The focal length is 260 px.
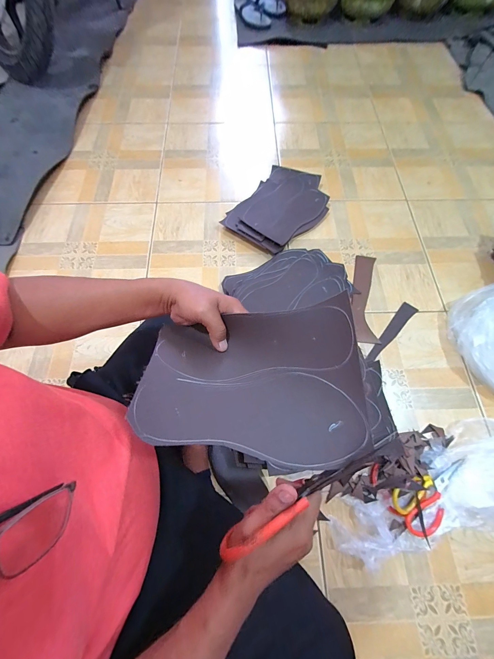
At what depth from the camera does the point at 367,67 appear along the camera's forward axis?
1.112 meters

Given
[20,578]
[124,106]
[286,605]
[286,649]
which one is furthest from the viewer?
[124,106]

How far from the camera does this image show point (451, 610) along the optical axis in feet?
1.549

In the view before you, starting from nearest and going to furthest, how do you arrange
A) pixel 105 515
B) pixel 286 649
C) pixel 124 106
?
pixel 105 515
pixel 286 649
pixel 124 106

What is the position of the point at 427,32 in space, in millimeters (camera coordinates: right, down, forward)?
(878, -1442, 1288)

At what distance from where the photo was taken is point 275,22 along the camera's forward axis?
1.225 m

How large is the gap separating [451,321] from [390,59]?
3.997 feet

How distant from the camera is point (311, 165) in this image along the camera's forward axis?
2.944 ft

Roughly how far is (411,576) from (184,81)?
1652 mm

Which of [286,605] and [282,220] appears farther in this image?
[282,220]

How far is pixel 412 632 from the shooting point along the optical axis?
45.9 centimetres

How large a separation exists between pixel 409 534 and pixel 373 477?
11.3cm

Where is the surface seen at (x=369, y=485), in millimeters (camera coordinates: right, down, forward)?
(244, 312, 529)

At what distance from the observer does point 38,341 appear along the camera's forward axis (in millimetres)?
349

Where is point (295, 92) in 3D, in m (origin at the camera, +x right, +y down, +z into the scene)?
(0.189, -0.924, 1.035)

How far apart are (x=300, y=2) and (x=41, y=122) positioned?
117.5cm

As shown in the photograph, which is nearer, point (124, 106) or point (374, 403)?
point (374, 403)

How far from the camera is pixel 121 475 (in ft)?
0.954

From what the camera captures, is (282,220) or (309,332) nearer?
(309,332)

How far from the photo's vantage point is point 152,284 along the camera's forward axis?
0.355 metres

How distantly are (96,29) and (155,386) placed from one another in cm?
210.8

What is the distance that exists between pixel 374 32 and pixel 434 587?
2.035 metres

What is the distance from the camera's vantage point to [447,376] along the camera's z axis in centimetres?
63.4
